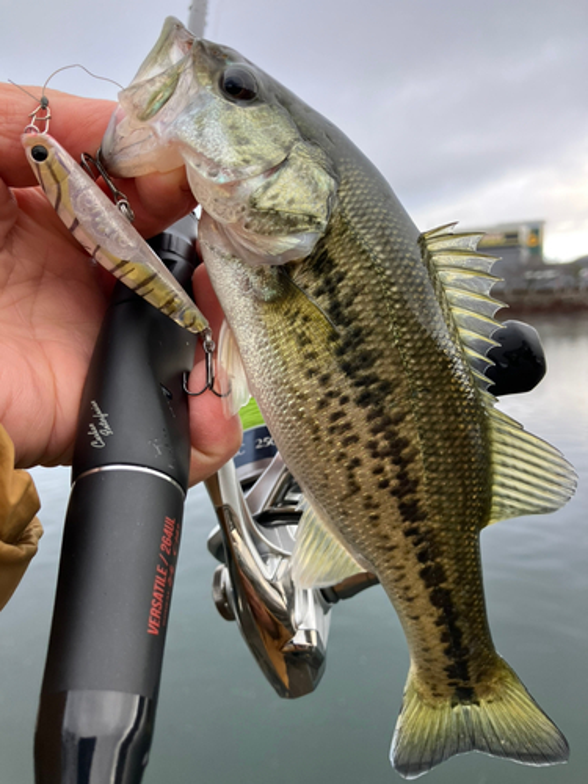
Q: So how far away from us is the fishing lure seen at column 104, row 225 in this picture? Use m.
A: approx. 0.152 m
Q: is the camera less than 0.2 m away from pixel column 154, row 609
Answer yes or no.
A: yes
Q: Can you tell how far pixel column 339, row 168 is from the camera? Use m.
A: approx. 0.169 m
